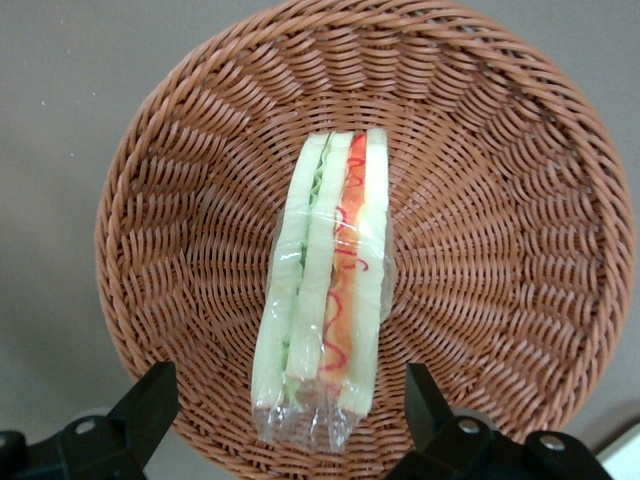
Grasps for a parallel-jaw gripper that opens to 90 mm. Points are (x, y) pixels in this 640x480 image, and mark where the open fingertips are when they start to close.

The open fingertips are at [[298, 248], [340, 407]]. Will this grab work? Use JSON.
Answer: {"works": false, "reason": "finger_hits_object"}

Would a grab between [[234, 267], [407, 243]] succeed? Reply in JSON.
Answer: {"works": false, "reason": "slips"}

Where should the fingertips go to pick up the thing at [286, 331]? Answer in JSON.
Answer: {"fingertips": [[248, 311], [395, 316]]}

